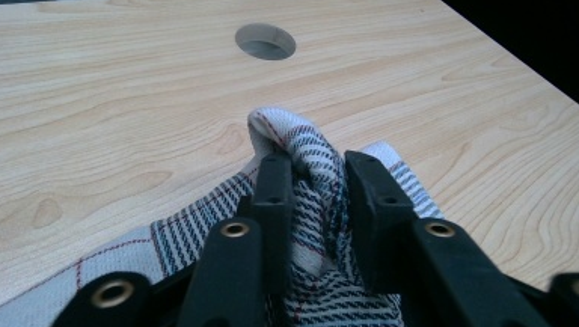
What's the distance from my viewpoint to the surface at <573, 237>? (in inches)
Somewhere near 8 in.
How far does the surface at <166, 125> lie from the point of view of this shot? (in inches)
8 in or so.
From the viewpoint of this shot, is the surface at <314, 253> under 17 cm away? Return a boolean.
true
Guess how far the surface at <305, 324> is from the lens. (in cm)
About 9 cm from the camera.
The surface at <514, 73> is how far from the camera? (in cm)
32 cm from the camera.
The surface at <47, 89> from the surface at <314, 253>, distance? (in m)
It's about 0.19 m.
